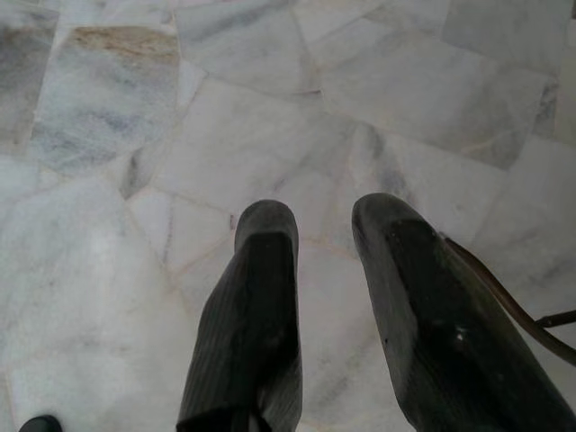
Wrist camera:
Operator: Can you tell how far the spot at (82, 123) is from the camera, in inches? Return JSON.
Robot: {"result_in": 32.1}
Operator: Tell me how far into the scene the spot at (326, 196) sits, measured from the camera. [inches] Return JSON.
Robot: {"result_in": 30.5}
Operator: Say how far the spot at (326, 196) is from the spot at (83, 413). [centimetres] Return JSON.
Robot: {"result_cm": 59.4}
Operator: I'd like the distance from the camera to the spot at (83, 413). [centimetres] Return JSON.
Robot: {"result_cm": 61.3}
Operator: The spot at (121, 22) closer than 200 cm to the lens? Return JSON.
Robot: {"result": true}
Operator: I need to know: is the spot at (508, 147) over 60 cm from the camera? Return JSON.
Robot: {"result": true}
